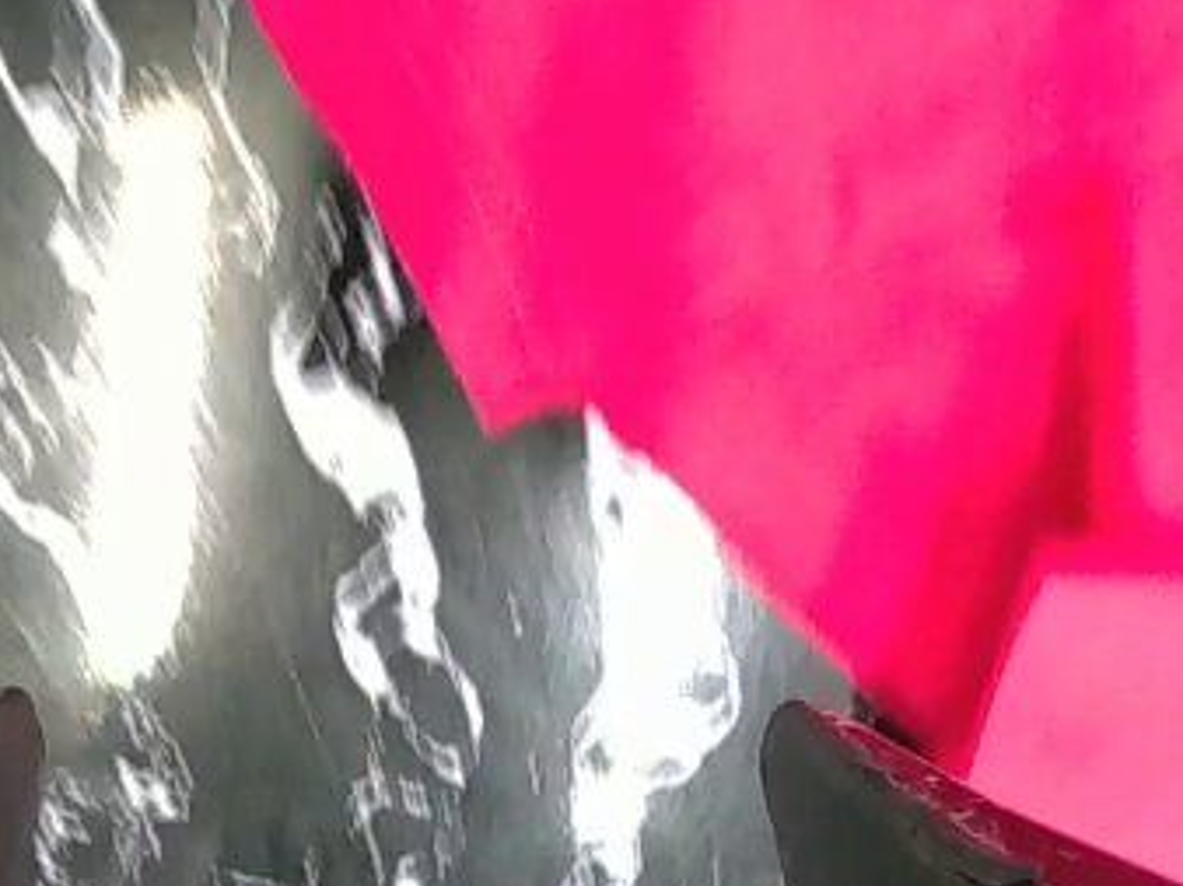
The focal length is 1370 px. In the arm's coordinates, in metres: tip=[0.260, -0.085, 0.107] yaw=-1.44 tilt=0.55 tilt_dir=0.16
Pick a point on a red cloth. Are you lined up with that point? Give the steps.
Red cloth: at (978, 120)
Where the gripper would land: (417, 492)
Offset right in the picture ≈ 0.089 m
Offset up in the picture ≈ 0.064 m
Picture right, in the arm's axes = (cos(yaw), sin(yaw)) = (cos(-1.44), sin(-1.44)) = (0.130, -0.991)
Picture up, in the arm's axes = (-sin(yaw), cos(yaw)) = (0.991, 0.130)
Move = offset right × picture right + offset up × picture up = 0.089 × (0.130, -0.991) + 0.064 × (0.991, 0.130) = (0.075, -0.080) m
New position = tip + move = (0.260, -0.085) + (0.075, -0.080) = (0.335, -0.165) m
Distance to move = √(0.075² + (-0.080)²) = 0.110 m
Lined up (within 0.02 m)? 0.110 ≥ 0.02, so no
